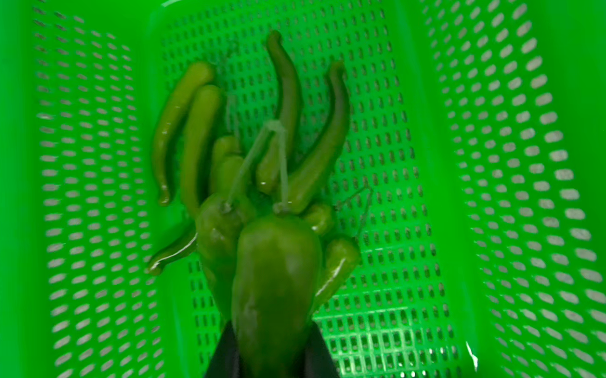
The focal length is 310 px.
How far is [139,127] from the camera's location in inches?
8.56

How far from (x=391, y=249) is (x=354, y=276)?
3.0cm

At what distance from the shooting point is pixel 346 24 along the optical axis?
22.1cm

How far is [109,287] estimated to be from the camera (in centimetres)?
18.3

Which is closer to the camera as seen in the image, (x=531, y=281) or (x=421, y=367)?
(x=531, y=281)

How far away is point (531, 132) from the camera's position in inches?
5.72

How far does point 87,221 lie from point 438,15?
236 mm

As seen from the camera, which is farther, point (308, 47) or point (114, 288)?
point (308, 47)

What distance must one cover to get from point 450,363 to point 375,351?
45 millimetres

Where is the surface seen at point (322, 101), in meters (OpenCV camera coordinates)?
(0.013, -0.058, 0.218)

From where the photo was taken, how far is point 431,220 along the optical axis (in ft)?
0.69

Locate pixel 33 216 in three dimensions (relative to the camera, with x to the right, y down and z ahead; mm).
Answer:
(-134, 13, 148)

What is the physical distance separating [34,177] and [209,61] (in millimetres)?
132

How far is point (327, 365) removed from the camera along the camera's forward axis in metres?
0.07

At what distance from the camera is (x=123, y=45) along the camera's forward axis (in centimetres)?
21.2

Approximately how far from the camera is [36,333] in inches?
5.76

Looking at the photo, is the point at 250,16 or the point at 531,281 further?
the point at 250,16

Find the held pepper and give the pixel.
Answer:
[276,266]
